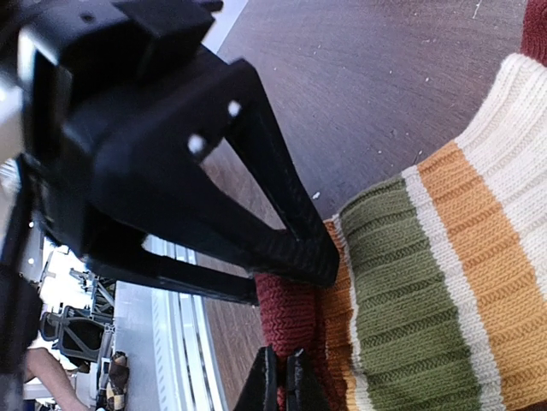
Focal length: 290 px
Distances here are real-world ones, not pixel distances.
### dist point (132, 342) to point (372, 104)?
18.8 in

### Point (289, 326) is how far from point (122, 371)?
17.1 in

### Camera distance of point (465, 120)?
3.2 in

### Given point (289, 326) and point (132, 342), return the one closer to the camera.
point (289, 326)

